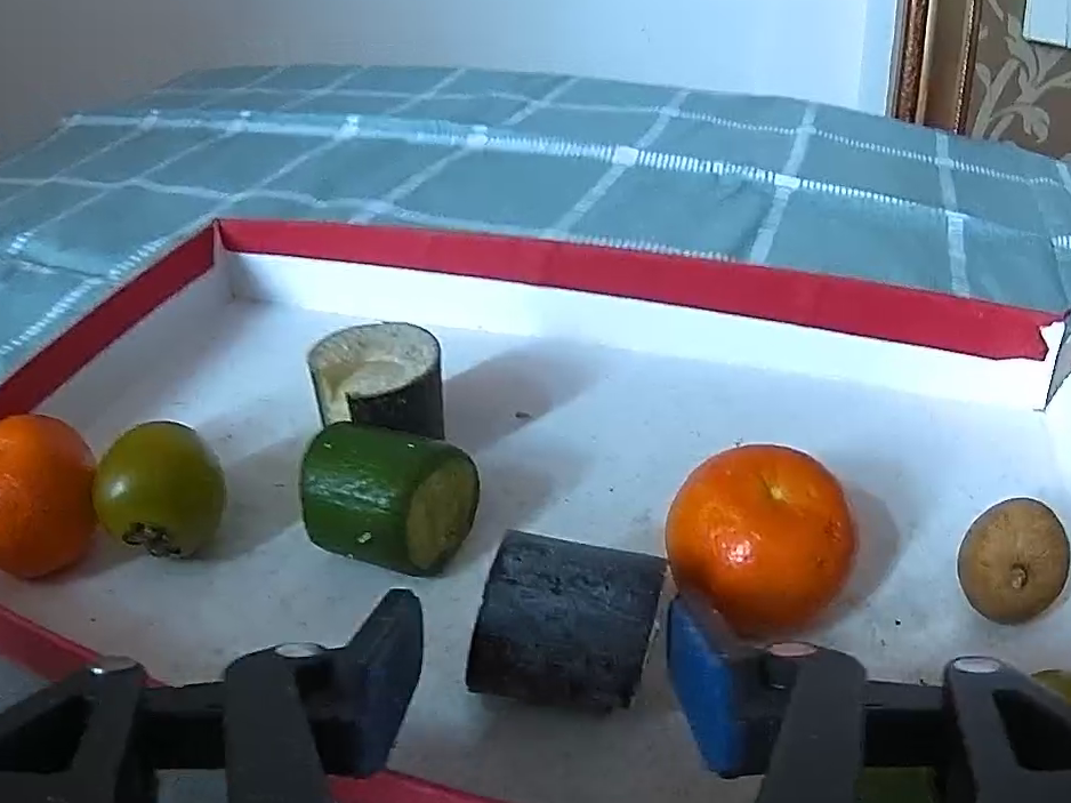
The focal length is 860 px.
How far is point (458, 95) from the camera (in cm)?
57.4
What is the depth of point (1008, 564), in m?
0.176
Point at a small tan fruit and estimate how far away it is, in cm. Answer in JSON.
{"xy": [1013, 554], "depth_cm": 17.6}
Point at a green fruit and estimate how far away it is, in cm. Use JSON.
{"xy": [156, 492], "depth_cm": 19.1}
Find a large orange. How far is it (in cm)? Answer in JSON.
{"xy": [759, 523], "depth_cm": 17.7}
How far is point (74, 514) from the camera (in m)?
0.191
